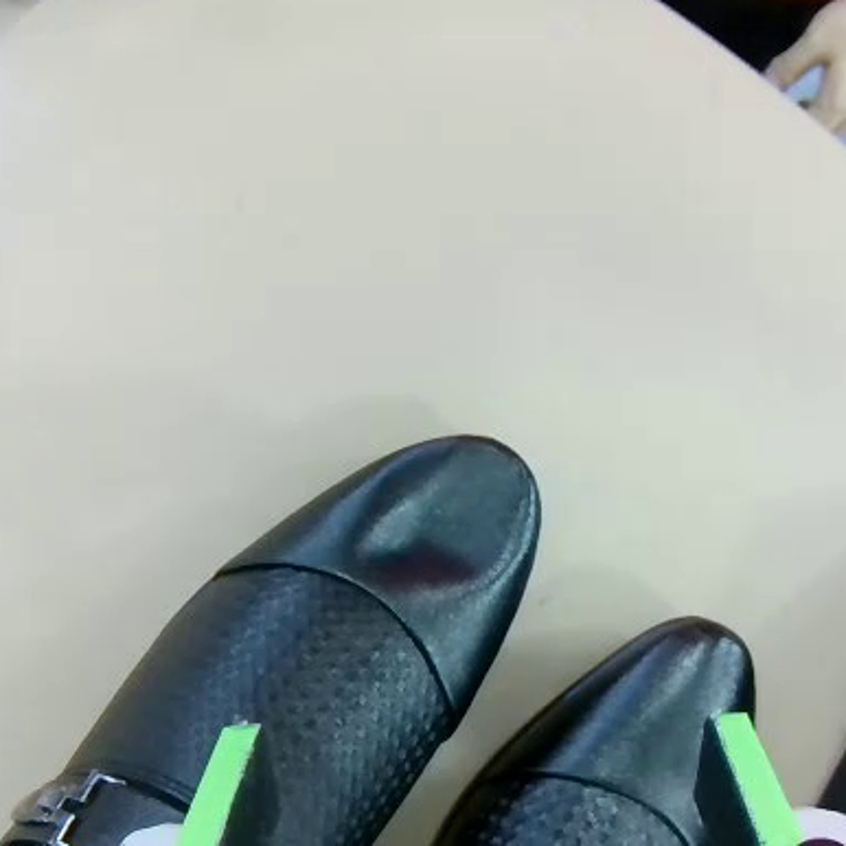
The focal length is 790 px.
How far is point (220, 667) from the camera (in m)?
0.197
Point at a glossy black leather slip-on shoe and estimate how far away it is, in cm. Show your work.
Position in the image: (347, 636)
Edges: (171, 622), (407, 789)
Apparent span = √((407 - 171)² + (789 - 622)²) = 289 px
Physical span ≈ 8.3 cm
Depth = focal length × physical span / apparent span = 790 × 8.3 / 289 = 22.7 cm
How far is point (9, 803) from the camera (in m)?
0.224
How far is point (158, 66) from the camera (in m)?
0.272
